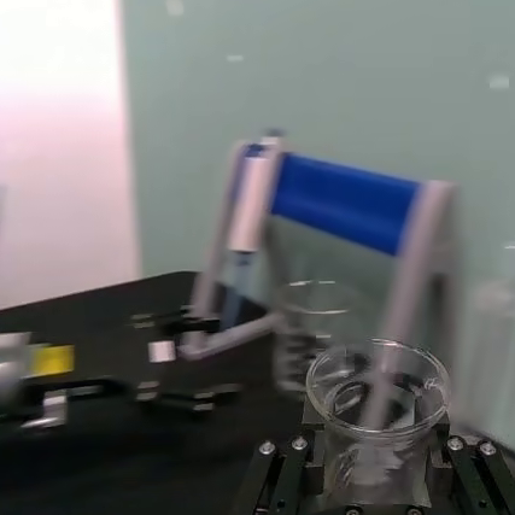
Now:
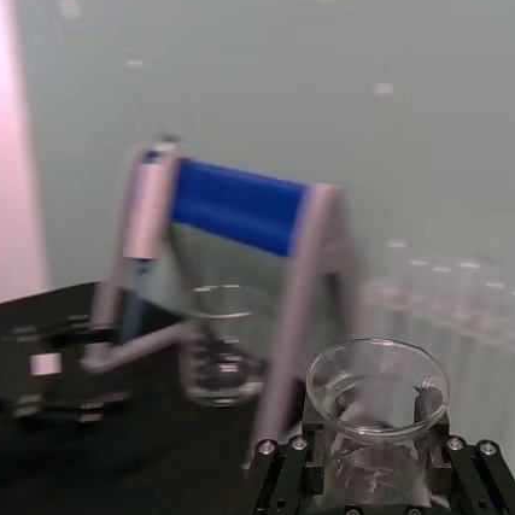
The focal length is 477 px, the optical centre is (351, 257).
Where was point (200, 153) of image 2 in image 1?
[297, 148]
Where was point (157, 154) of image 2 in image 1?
[262, 148]
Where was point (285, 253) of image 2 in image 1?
[393, 252]
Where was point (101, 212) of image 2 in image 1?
[195, 204]
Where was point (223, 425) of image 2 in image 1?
hidden
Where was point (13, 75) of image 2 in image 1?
[120, 73]
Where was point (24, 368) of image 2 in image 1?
[143, 354]
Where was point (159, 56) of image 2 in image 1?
[261, 51]
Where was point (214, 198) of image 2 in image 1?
[318, 193]
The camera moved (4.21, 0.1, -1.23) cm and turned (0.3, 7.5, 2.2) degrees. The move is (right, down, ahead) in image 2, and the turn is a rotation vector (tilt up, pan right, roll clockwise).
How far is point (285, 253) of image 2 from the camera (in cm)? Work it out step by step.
Same point in image 1: (393, 252)
Lens distortion: small
Without the rotation = (393, 252) rotated by (-0.3, -7.5, -2.2) degrees = (330, 254)
Parallax in x = 330 - 285 = 45 px
Pixels from centre = 330 - 351 = -21 px
Depth = (focal length * move right - pixels from centre * move ahead) / parallax = (477 * 4.21 - (-21) * (-1.23)) / 45 = (2008.17 - 25.83) / 45 = 1982.34 / 45 = 44.1 cm
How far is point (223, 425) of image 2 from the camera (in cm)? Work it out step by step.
Same point in image 1: hidden, so can't triangulate
Depth by eye ~ 51.1 cm
